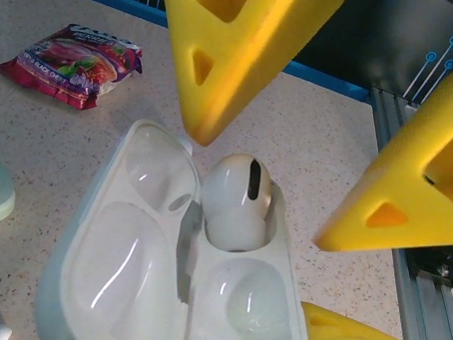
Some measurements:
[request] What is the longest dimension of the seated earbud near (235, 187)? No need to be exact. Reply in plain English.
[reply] Best guess, 2 cm.
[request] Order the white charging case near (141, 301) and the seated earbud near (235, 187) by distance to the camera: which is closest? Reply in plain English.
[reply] Going with the white charging case.
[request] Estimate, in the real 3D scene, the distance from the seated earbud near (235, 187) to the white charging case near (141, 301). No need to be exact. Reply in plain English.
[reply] I get 3 cm.
